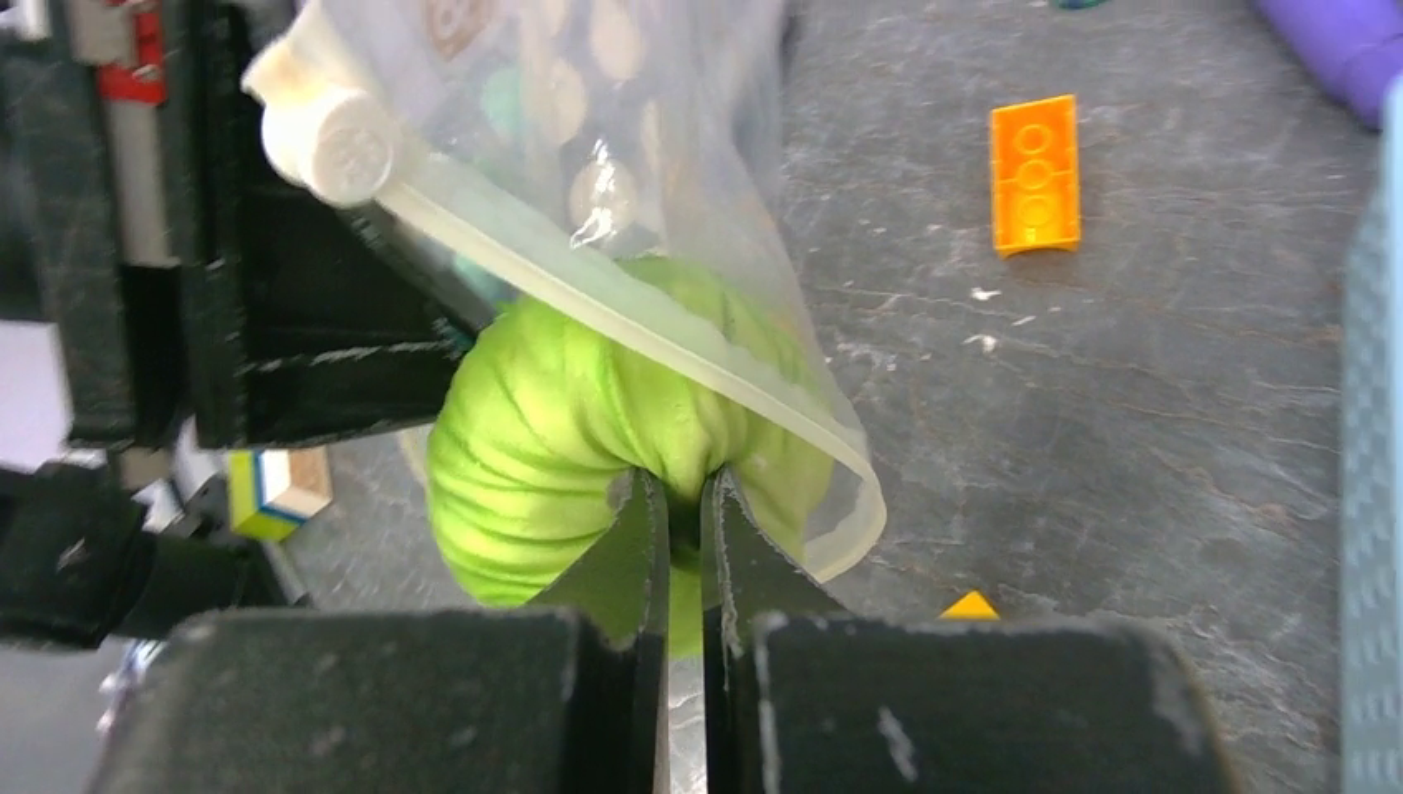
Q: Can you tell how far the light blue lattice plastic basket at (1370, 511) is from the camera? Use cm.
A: The light blue lattice plastic basket at (1370, 511) sits about 20.2 centimetres away.
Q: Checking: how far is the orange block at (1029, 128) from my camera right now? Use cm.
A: Estimated at 30.7 centimetres.
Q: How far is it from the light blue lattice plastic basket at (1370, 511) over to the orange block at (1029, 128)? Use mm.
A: My estimate is 189 millimetres.
